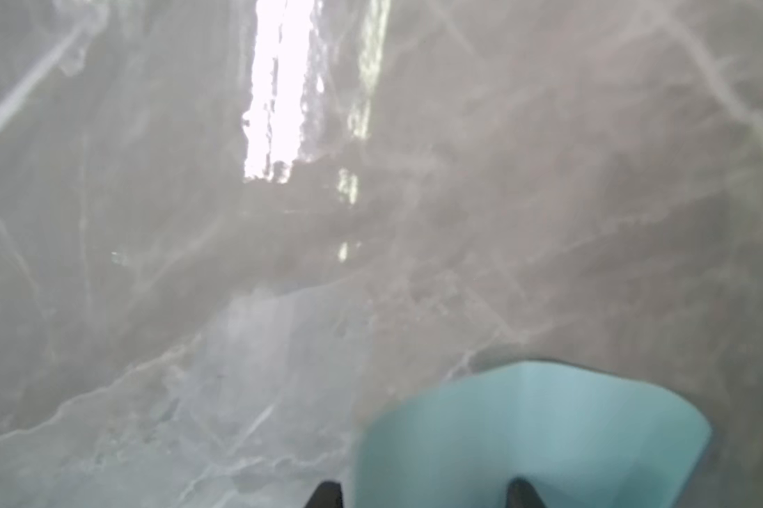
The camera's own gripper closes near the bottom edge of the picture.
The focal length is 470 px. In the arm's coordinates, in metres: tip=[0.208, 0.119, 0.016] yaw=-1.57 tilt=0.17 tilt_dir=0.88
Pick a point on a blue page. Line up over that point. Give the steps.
Blue page: at (532, 445)
Going straight down, the gripper lands at: (432, 479)
Offset right in the image ≈ 0.020 m
Offset up in the image ≈ 0.012 m
Image right, in the arm's axes = (cos(yaw), sin(yaw)) = (cos(-1.57), sin(-1.57)) = (0.001, -1.000)
Image up, in the arm's axes = (-sin(yaw), cos(yaw)) = (1.000, 0.001)
Move = offset right × image right + offset up × image up = 0.020 × (0.001, -1.000) + 0.012 × (1.000, 0.001) = (0.012, -0.020) m
New position = tip + move = (0.208, 0.119) + (0.012, -0.020) = (0.220, 0.099) m
Length of the move = √(0.012² + (-0.020)²) = 0.023 m
Lined up to begin with (within 0.02 m)? 0.023 ≥ 0.02, so no
